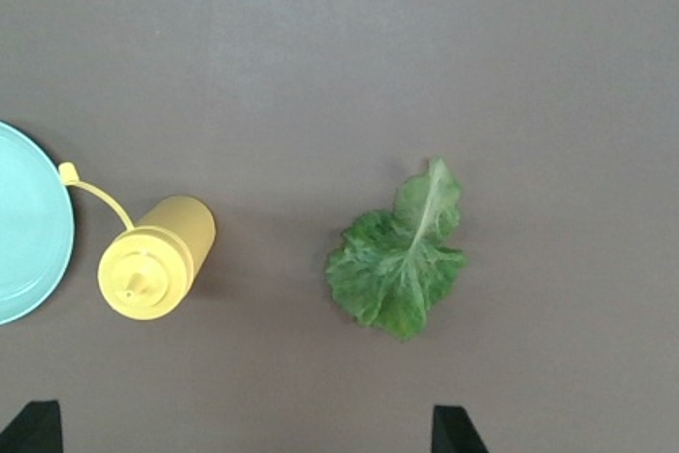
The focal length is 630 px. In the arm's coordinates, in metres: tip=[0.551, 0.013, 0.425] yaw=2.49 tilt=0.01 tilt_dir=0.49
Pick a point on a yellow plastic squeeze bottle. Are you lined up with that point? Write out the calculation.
Yellow plastic squeeze bottle: pixel (151, 263)
Going straight down, the gripper lands at: (280, 200)
Error right in the picture ≈ -0.083 m
Error up in the picture ≈ -0.018 m
Picture right, in the arm's axes = (cos(yaw), sin(yaw)) = (cos(2.49), sin(2.49)) = (-0.795, 0.606)
Picture up, in the arm's axes = (-sin(yaw), cos(yaw)) = (-0.606, -0.795)
Move = error right * picture right + error up * picture up = -0.083 * (-0.795, 0.606) + (-0.018) * (-0.606, -0.795) = (0.077, -0.036) m
Goal = tip + move = (0.551, 0.013) + (0.077, -0.036) = (0.628, -0.023) m
Distance to move = sqrt(0.077^2 + (-0.036)^2) = 0.085 m
Lined up (within 0.02 m)? 0.085 >= 0.02, so no
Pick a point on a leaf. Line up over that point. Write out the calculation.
Leaf: pixel (393, 267)
Going straight down, the gripper lands at: (280, 200)
Error right in the picture ≈ 0.104 m
Error up in the picture ≈ -0.060 m
Picture right, in the arm's axes = (cos(yaw), sin(yaw)) = (cos(2.49), sin(2.49)) = (-0.795, 0.606)
Picture up, in the arm's axes = (-sin(yaw), cos(yaw)) = (-0.606, -0.795)
Move = error right * picture right + error up * picture up = 0.104 * (-0.795, 0.606) + (-0.060) * (-0.606, -0.795) = (-0.046, 0.111) m
Goal = tip + move = (0.551, 0.013) + (-0.046, 0.111) = (0.505, 0.124) m
Distance to move = sqrt((-0.046)^2 + 0.111^2) = 0.120 m
Lined up to begin with (within 0.02 m)? 0.120 >= 0.02, so no
